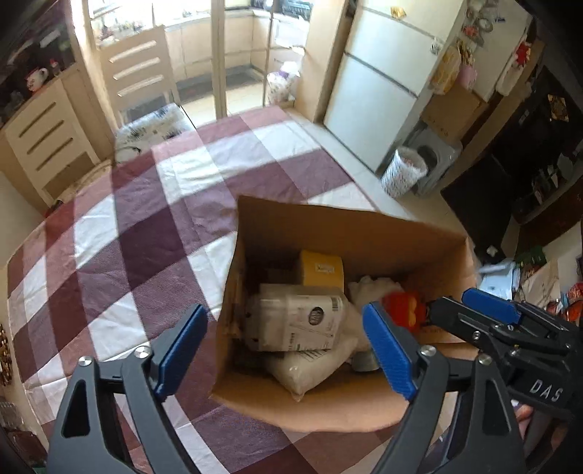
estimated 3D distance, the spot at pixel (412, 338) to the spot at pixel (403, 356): 1.3 cm
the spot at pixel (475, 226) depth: 140.0 cm
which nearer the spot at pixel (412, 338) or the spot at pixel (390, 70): the spot at pixel (412, 338)
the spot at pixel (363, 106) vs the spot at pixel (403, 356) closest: the spot at pixel (403, 356)
